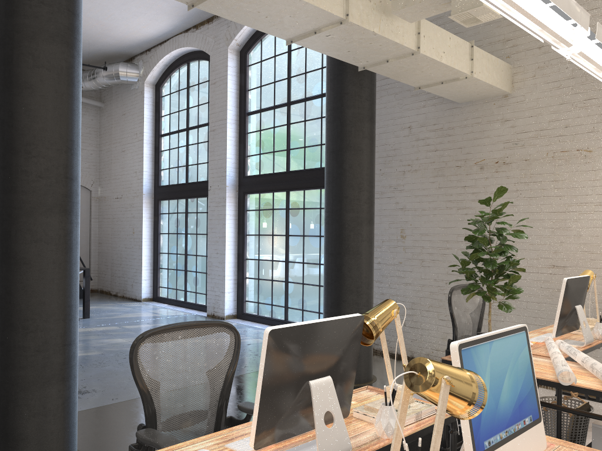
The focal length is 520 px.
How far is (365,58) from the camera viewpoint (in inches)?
173

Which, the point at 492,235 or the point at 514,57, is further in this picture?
the point at 514,57

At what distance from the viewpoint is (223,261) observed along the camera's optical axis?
9091mm

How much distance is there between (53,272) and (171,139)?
27.0 ft

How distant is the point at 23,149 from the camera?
10.2 ft

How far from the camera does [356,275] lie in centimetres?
525

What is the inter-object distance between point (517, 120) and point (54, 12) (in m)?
4.36

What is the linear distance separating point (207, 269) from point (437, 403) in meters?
8.46

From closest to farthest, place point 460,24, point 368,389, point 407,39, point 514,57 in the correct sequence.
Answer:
point 368,389 < point 407,39 < point 514,57 < point 460,24

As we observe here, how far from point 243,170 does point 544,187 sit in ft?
17.2

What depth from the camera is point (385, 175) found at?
661cm

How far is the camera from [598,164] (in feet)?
15.9

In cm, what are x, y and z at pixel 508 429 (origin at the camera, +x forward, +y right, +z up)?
(160, 64, -60)

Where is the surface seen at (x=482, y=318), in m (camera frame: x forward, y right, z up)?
(4.48, 1.56, -0.73)

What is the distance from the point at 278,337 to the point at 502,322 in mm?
4435

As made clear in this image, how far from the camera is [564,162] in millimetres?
5066

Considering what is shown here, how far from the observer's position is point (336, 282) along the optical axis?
528 cm

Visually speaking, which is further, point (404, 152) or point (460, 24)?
point (404, 152)

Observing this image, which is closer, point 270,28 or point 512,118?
point 270,28

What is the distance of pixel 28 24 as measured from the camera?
122 inches

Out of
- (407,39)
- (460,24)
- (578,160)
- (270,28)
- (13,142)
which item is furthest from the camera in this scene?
(460,24)

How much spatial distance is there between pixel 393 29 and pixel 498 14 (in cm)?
86

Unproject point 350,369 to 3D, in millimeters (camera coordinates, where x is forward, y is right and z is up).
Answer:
(1975, 186, -514)
